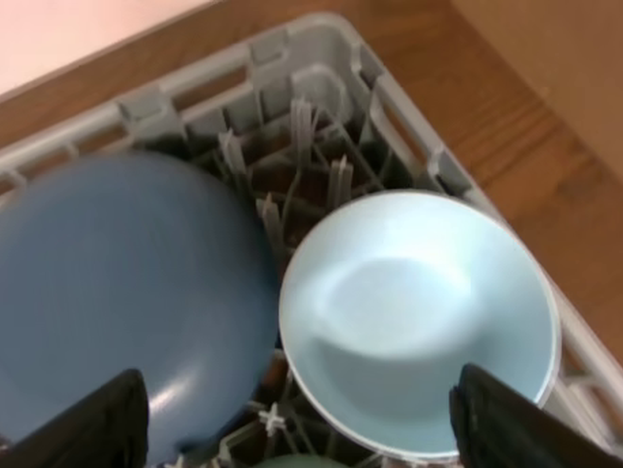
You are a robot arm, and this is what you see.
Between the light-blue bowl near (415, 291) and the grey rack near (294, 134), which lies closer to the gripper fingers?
light-blue bowl

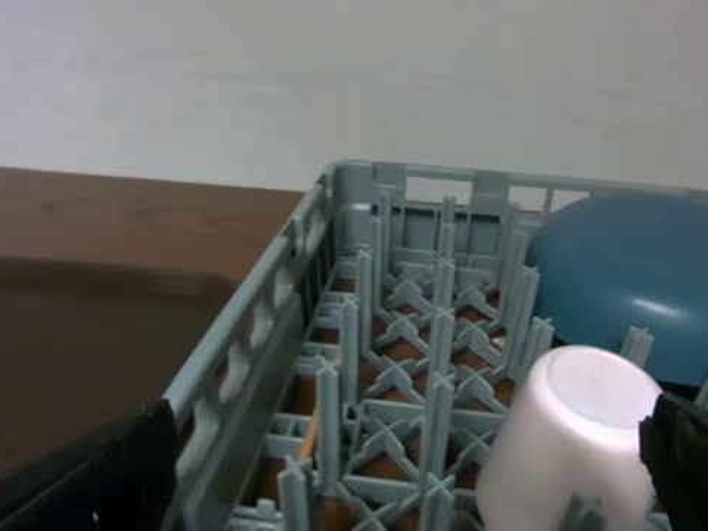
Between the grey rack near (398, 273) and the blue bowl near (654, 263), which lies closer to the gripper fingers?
blue bowl

